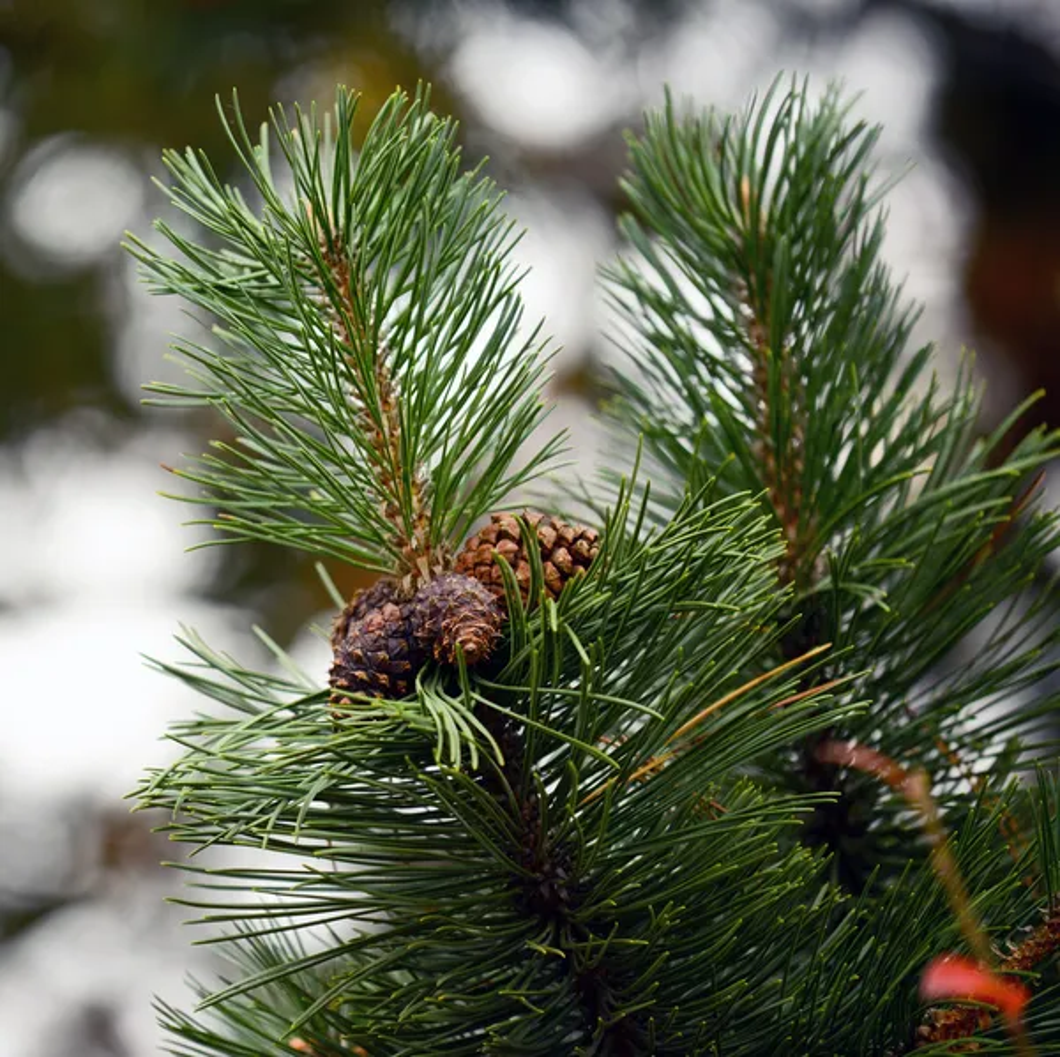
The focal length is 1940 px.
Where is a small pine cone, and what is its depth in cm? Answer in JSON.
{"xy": [509, 547], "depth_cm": 58.0}
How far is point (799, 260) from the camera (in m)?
0.696
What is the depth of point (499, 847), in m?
0.564
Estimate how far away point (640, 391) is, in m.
0.724
